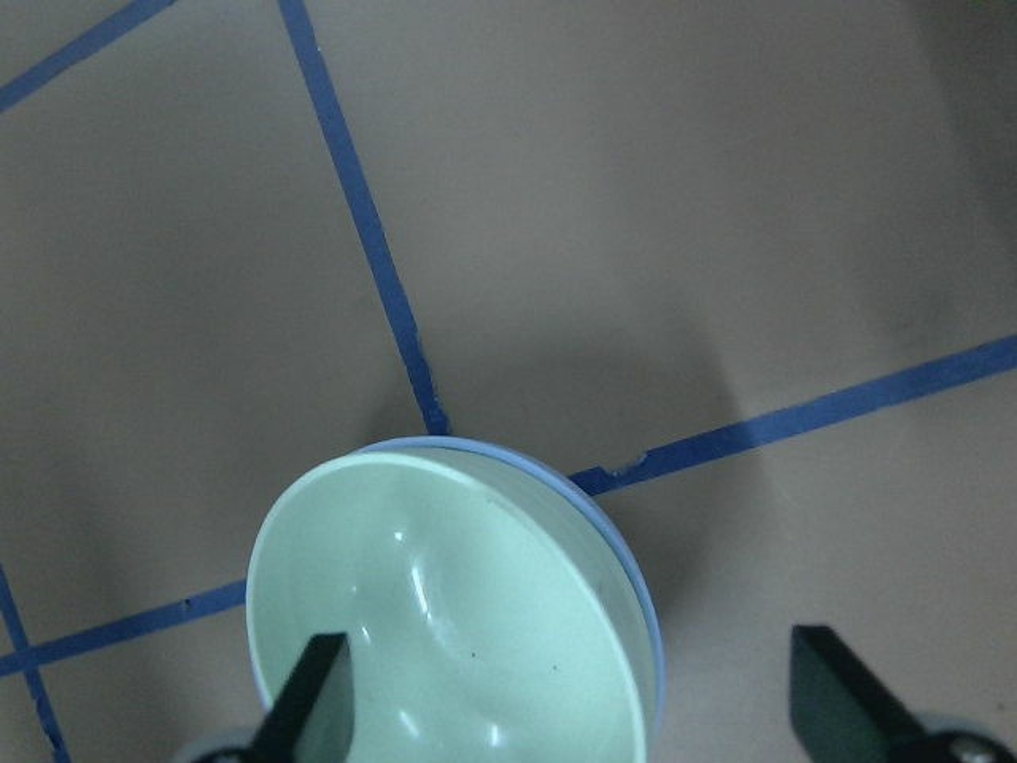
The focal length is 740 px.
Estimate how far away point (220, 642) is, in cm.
31.8
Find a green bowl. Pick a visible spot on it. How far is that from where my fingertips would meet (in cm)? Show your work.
Where the fingertips would meet: at (566, 647), depth ≈ 16.0 cm
Green bowl: at (455, 620), depth ≈ 27.4 cm
Ahead = object depth - fingertip depth = 27.4 - 16.0 = 11.4 cm
Right of the fingertips ≈ -3.3 cm
Down from the fingertips ≈ 3.1 cm
Total distance = √(ahead² + right² + down²) = √(11.4² + (-3.3)² + 3.1²) = 12.3 cm
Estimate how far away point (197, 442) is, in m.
0.311
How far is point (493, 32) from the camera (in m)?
0.261
